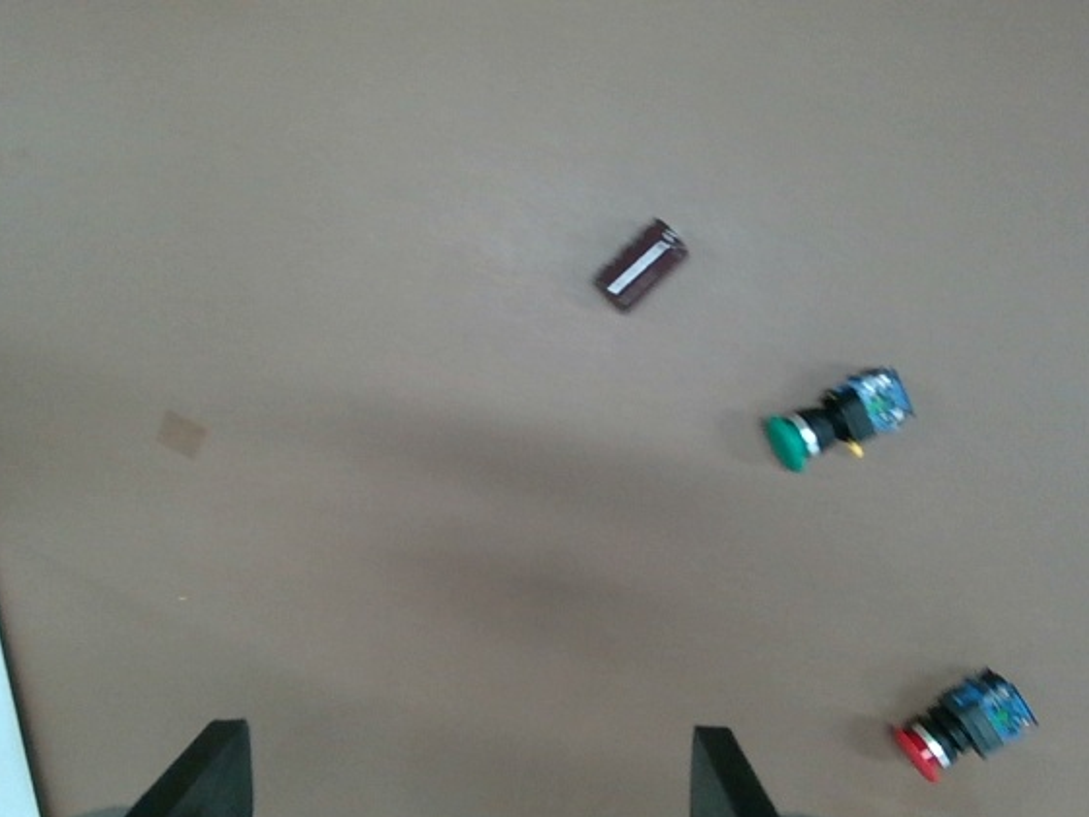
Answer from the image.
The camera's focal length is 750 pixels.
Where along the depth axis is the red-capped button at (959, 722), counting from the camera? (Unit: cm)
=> Roughly 48.1 cm from the viewpoint.
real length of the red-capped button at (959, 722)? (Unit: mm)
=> 80 mm or so.
